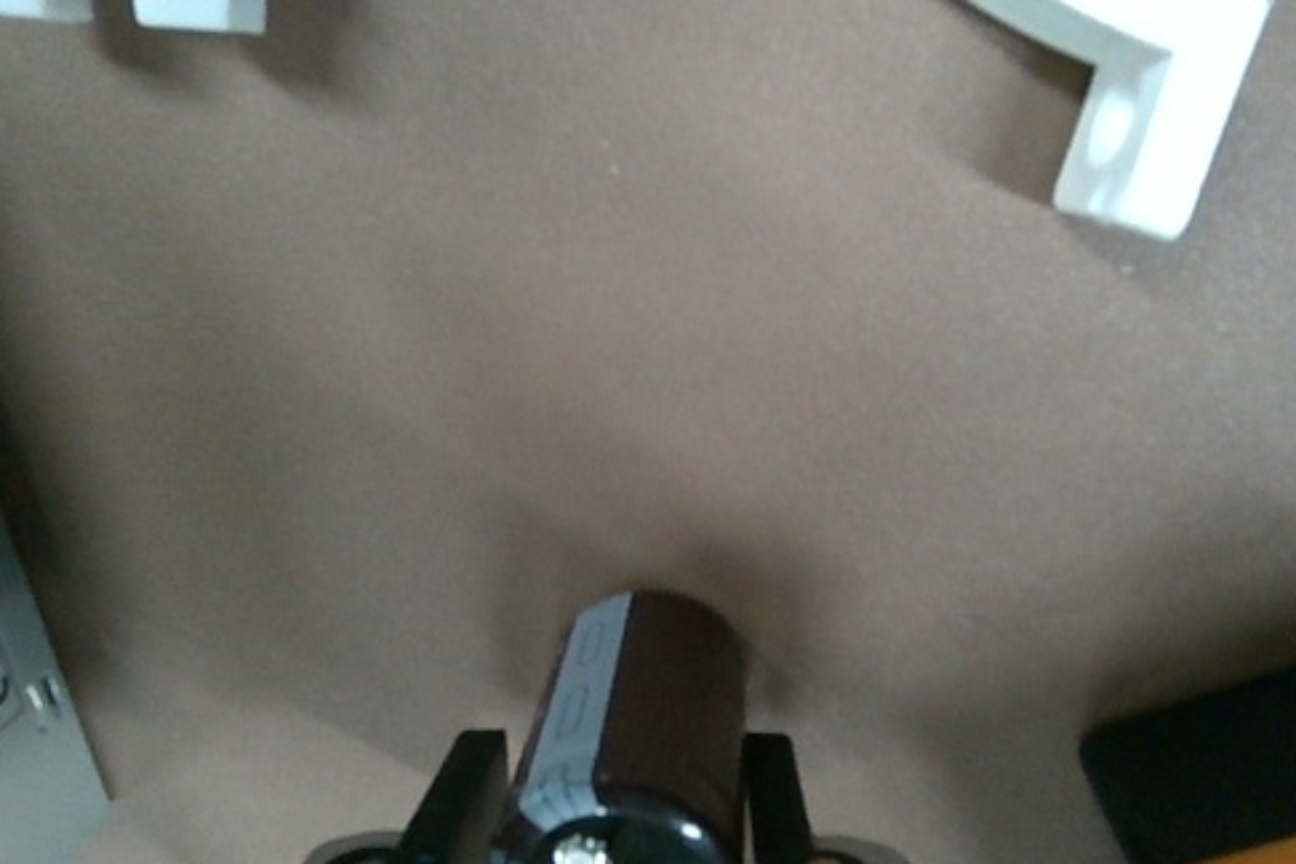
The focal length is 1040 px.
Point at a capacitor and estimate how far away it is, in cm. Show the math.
Position in the image: (622, 774)
Edge pixels: (513, 786), (739, 786)
Apparent size = 739 - 513 = 226 px
True size ~ 2.7 cm
Distance from the camera = focal length * true size / apparent size = 1040 * 2.7 / 226 = 12.4 cm
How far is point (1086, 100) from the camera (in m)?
0.13
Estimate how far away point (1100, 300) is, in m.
0.14
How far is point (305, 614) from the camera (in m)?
0.16
